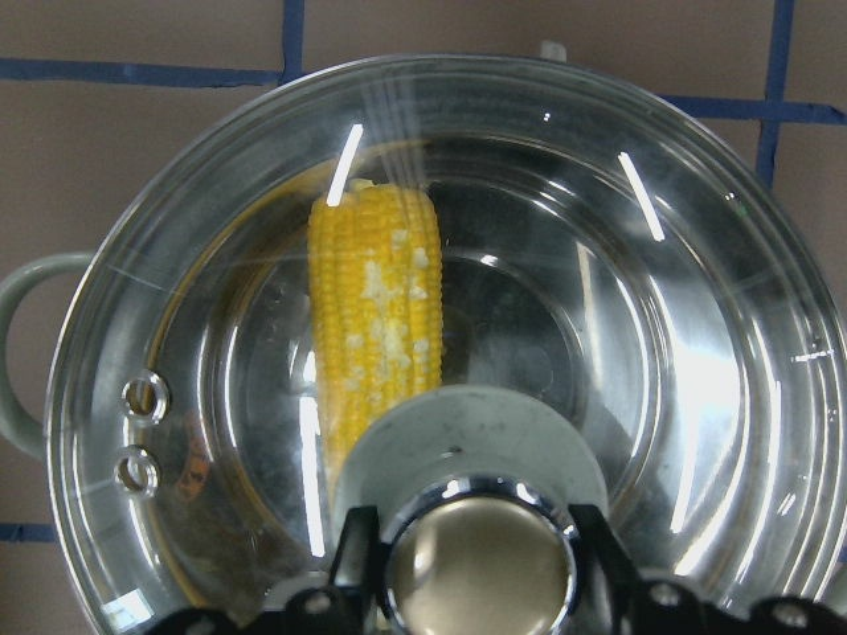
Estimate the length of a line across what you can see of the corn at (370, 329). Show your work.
Actual size: about 4.8 cm
Edges: (312, 333), (440, 326)
Size in pixels = sqrt((440 - 312)^2 + (333 - 326)^2) = 128 px
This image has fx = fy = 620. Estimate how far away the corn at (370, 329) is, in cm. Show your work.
Distance from the camera = focal length * actual size / size in pixels = 620 * 4.8 / 128 = 23.2 cm
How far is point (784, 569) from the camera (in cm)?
20.4
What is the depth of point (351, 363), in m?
0.221
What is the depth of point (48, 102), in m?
0.295
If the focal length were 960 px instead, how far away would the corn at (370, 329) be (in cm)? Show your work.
Distance from the camera = focal length * actual size / size in pixels = 960 * 4.8 / 128 = 36.0 cm
